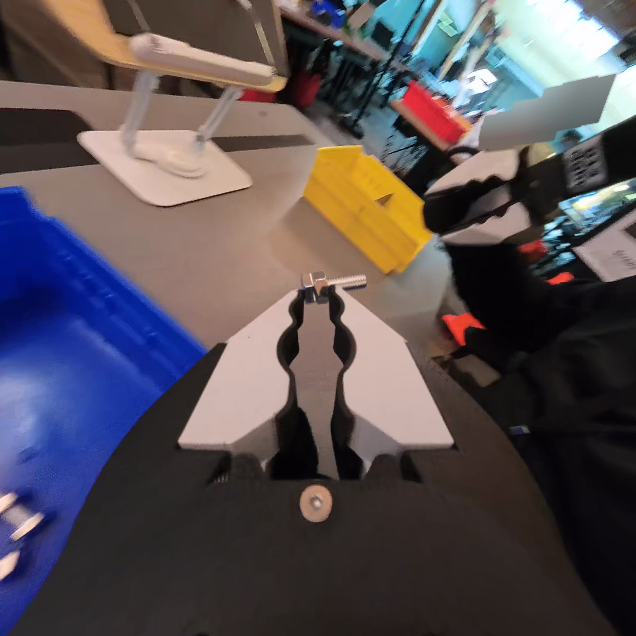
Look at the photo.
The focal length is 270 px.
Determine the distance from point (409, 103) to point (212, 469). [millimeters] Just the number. 2183
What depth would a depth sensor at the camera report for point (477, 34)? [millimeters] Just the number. 4842
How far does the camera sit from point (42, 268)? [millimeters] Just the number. 248
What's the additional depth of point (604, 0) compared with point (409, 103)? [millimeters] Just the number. 2386
